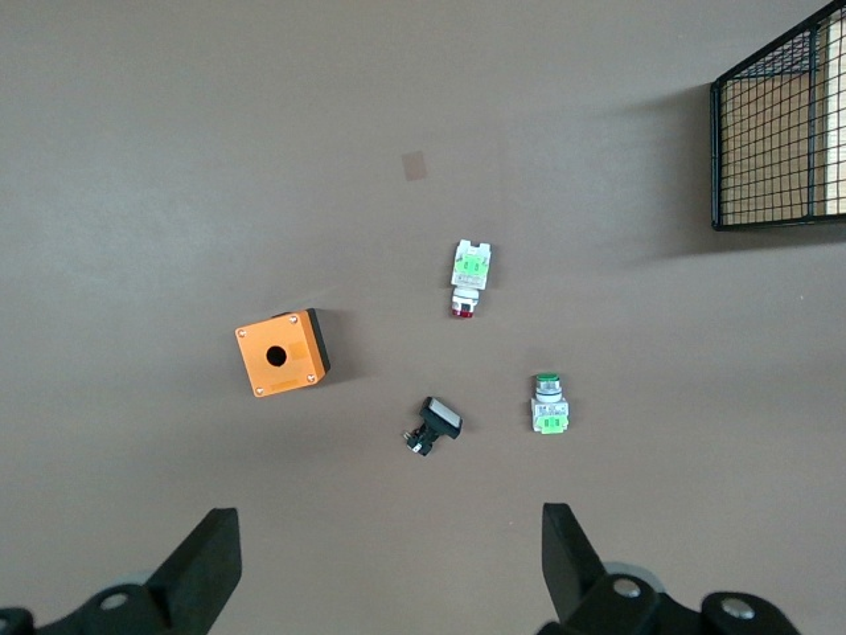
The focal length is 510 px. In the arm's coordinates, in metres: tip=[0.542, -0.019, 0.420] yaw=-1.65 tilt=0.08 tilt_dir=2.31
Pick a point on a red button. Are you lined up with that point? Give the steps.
Red button: pixel (467, 275)
Where the gripper would land: (438, 323)
Offset right in the picture: about 0.033 m
Offset up in the picture: about 0.055 m
Picture right, in the arm's axes = (cos(yaw), sin(yaw)) = (cos(-1.65), sin(-1.65)) = (-0.079, -0.997)
Picture up, in the arm's axes = (-sin(yaw), cos(yaw)) = (0.997, -0.079)
Move = offset right * picture right + offset up * picture up = 0.033 * (-0.079, -0.997) + 0.055 * (0.997, -0.079) = (0.052, -0.037) m
New position = tip + move = (0.542, -0.019) + (0.052, -0.037) = (0.594, -0.056) m
Distance to move = sqrt(0.052^2 + (-0.037)^2) = 0.064 m
Lined up (within 0.02 m)? 0.064 >= 0.02, so no
